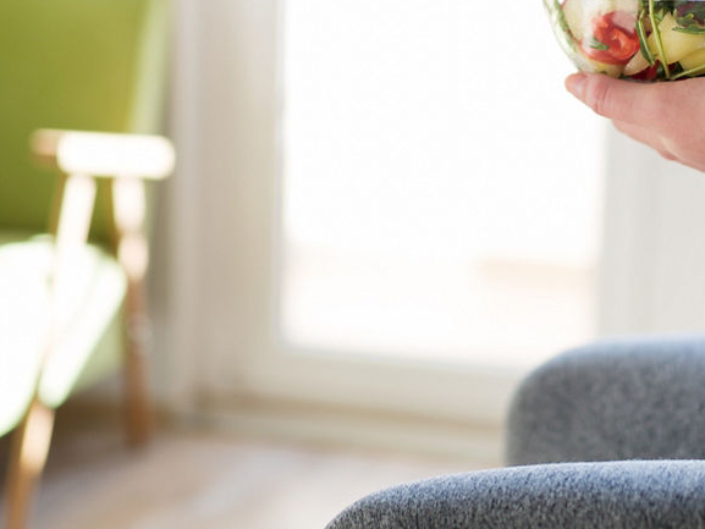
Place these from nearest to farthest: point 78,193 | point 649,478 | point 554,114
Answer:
1. point 649,478
2. point 78,193
3. point 554,114

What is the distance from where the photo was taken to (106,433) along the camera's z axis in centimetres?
280

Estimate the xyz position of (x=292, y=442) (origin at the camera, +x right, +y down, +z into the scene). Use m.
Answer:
(-0.11, 0.33, 2.76)

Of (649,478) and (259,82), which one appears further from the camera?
(259,82)

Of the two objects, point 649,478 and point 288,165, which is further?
point 288,165

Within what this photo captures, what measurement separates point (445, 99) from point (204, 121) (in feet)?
1.51

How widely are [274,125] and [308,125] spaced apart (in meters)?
0.07

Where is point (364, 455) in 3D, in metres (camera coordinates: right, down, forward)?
(0.02, 0.35, 2.68)

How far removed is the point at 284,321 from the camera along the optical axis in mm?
2803

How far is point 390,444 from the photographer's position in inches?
106

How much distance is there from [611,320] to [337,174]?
0.60 metres

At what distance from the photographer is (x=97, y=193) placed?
8.28 feet

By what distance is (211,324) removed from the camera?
2824 mm

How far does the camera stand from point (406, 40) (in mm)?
2642

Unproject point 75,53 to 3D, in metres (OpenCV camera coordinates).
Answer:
(-0.49, -0.37, 2.55)

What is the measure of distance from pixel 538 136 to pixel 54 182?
87cm

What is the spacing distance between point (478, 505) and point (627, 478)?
3.0 inches

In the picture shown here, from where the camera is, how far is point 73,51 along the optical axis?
2556mm

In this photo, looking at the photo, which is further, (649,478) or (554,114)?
(554,114)

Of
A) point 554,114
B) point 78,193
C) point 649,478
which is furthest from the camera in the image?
point 554,114

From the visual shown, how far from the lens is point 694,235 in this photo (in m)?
2.40

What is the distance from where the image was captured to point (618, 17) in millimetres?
795

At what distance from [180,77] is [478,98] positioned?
0.56 metres
